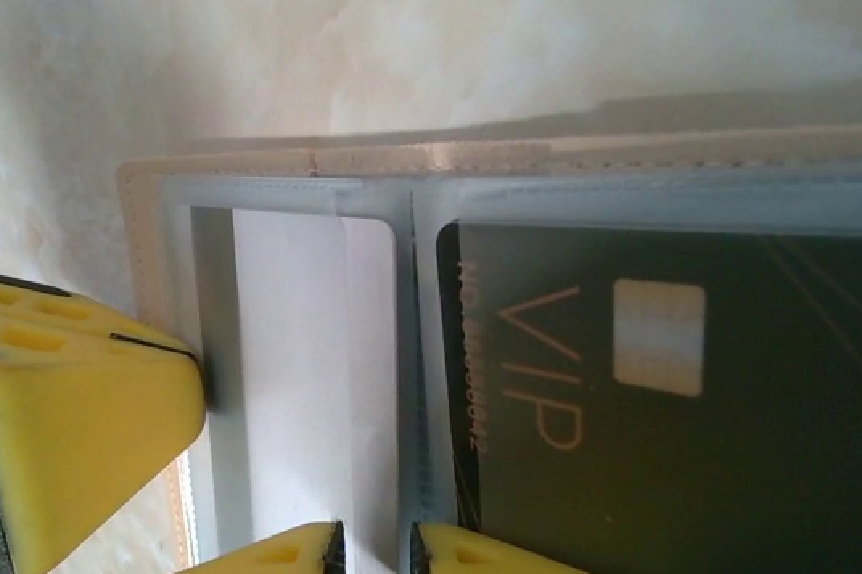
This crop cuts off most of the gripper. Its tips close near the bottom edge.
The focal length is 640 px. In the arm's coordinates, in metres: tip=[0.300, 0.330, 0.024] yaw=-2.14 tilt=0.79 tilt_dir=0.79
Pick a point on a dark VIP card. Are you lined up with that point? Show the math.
Dark VIP card: at (632, 404)
Going straight down, the gripper lands at: (397, 540)
Error right in the image ≈ 0.033 m
Error up in the image ≈ 0.034 m
Image right, in the arm's axes = (cos(yaw), sin(yaw)) = (cos(-2.14), sin(-2.14)) = (-0.539, -0.842)
Image up, in the arm's axes = (-sin(yaw), cos(yaw)) = (0.842, -0.539)
Move = error right × image right + error up × image up = 0.033 × (-0.539, -0.842) + 0.034 × (0.842, -0.539) = (0.011, -0.046) m
Target = tip + move = (0.300, 0.330) + (0.011, -0.046) = (0.311, 0.284) m
Distance to move = √(0.011² + (-0.046)²) = 0.047 m
Lined up (within 0.02 m)? 0.047 ≥ 0.02, so no
